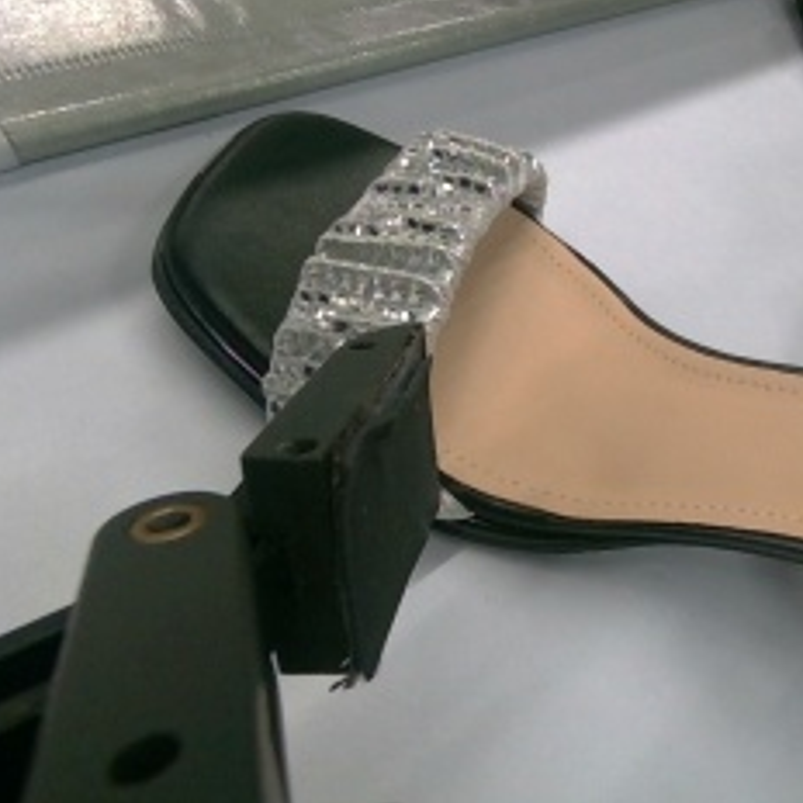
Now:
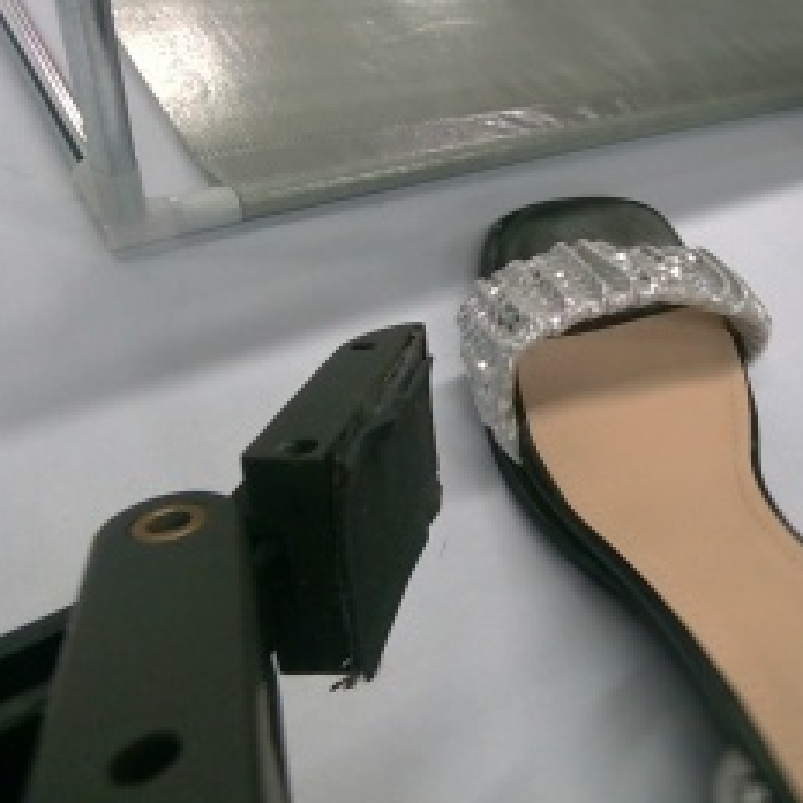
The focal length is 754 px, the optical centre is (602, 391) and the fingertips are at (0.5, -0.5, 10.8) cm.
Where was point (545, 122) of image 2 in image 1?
[426, 20]
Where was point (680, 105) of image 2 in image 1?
out of view
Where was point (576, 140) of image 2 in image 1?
[462, 40]
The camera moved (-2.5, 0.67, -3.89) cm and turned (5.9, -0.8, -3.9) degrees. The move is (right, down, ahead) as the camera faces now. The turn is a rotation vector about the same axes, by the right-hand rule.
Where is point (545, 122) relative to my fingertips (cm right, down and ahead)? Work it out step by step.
Match in image 1: (426, 20)
Lens distortion: small
With the camera's turn undone = (426, 20) rotated by (-5.9, 0.8, 3.9) degrees = (466, 103)
Parallax in x = 466 - 545 = -79 px
Pixels from centre = 466 - 602 = -136 px
Depth = (focal length · move right - pixels from centre · move ahead) / parallax = (754 · (-2.5) - (-136) · (-3.89)) / (-79) = (-1885 - 529.04) / (-79) = -2414.04 / (-79) = 30.6 cm
Right of the camera = (x - centre x) · depth / focal length = (545 - 602) · 30.6 / 754 = -2.3 cm
Down from the camera = (y - centre y) · depth / focal length = (122 - 391) · 30.6 / 754 = -10.9 cm
Offset = (right, down, depth) - fingertips = (-2.3, -10.9, 30.6) - (0.5, -0.5, 10.8) = (-2.8, -10.4, 19.8) cm
Between the fingers? no
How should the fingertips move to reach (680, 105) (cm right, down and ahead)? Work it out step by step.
Match in image 1: out of view, so can't triangulate
Estimated depth ≈ 33.1 cm
Right of the camera = (x - centre x) · depth / focal length = (680 - 602) · 33.1 / 754 = 3.4 cm
Down from the camera = (y - centre y) · depth / focal length = (105 - 391) · 33.1 / 754 = -12.6 cm
Offset = (right, down, depth) - fingertips = (3.4, -12.6, 33.1) - (0.5, -0.5, 10.8) = (2.9, -12.1, 22.3) cm
Between the fingers? no
